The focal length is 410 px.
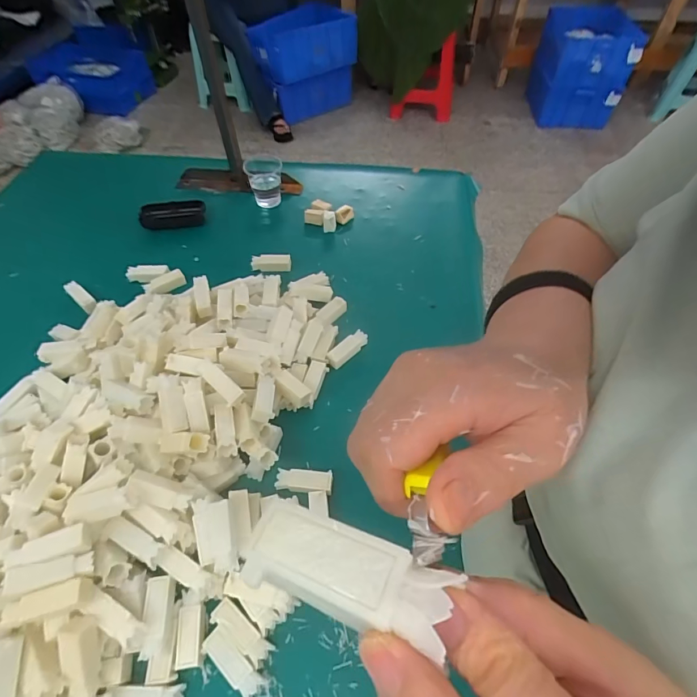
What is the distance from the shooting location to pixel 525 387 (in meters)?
0.150

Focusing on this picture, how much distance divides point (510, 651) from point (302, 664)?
0.357 metres

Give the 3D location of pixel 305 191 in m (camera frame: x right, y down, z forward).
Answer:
(-0.083, -0.300, 0.788)

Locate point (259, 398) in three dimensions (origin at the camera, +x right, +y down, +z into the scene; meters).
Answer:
(-0.099, 0.056, 0.462)

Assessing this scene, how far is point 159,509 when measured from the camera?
0.399 metres

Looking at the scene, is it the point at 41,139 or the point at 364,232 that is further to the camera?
the point at 41,139

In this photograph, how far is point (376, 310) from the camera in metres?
0.615

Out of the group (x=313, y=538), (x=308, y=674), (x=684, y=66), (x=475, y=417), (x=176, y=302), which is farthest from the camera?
(x=684, y=66)

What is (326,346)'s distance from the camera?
0.562 metres

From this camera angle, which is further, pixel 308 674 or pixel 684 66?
pixel 684 66

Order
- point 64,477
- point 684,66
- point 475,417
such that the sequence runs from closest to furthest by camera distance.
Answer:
1. point 475,417
2. point 64,477
3. point 684,66

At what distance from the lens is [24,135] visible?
186.8 cm

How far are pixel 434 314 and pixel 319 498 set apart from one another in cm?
31.7

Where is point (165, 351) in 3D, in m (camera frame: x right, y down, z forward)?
(-0.220, 0.003, 0.497)

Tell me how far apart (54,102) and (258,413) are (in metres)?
2.436

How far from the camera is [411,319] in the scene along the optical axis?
1.973 feet

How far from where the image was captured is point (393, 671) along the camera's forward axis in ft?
0.322

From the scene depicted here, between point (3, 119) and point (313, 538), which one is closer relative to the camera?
point (313, 538)

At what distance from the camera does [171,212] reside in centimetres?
73.6

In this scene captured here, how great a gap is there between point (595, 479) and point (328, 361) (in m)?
0.401

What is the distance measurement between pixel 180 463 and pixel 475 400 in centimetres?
38.6

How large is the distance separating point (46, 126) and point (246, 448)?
2314 mm

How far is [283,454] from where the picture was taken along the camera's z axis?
47.9 cm
